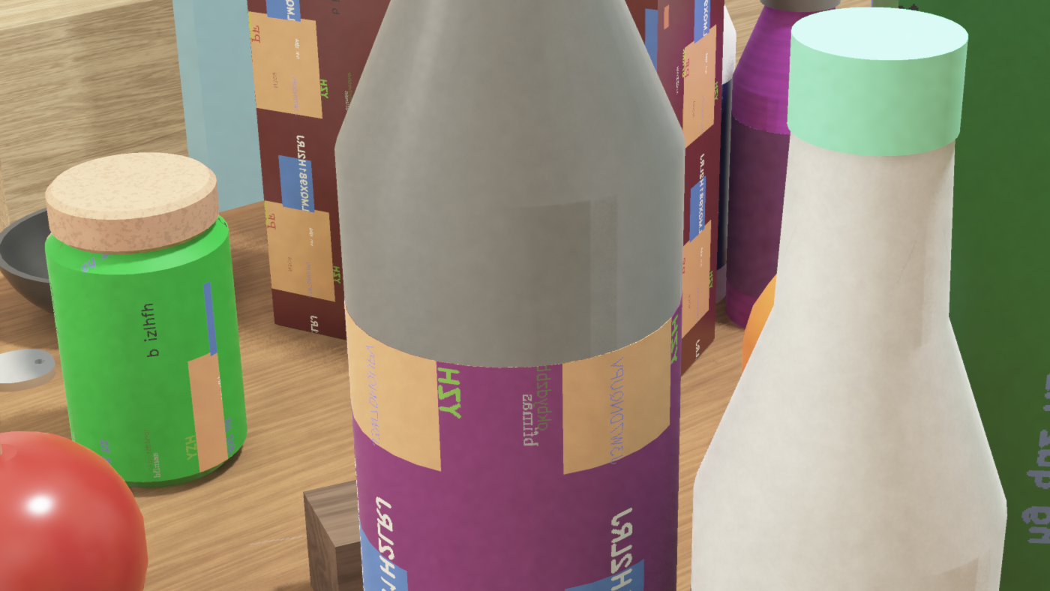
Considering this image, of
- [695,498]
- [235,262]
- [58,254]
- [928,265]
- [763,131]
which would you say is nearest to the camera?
[928,265]

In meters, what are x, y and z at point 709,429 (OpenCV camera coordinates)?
(0.066, 0.048, 0.661)

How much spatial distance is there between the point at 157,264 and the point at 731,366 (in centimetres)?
22.8

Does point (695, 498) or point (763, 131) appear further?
point (763, 131)

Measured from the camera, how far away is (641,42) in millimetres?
391

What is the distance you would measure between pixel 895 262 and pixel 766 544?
0.057 metres

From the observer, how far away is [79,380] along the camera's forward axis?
615 millimetres

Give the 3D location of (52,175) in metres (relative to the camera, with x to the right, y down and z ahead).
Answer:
(-0.625, -0.159, 2.450)

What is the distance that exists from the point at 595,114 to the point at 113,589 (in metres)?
0.225

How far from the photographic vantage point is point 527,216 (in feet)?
1.213

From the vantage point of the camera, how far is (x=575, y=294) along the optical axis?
0.380 m

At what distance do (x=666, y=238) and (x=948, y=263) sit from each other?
0.253 ft

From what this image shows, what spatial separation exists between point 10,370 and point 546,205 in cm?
39.2

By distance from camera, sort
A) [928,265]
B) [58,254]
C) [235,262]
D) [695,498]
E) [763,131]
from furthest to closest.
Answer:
[235,262], [763,131], [58,254], [695,498], [928,265]

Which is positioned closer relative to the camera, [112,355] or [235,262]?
[112,355]

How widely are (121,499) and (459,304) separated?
0.186 m

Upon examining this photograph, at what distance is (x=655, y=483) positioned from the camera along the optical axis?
0.415 metres

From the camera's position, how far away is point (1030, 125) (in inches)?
14.67

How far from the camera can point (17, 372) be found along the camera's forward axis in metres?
0.702

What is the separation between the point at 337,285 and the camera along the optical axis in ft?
2.360

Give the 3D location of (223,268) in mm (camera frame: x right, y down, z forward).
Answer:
(-100, -9, 614)

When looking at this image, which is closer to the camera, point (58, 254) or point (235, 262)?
point (58, 254)

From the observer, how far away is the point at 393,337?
1.286ft
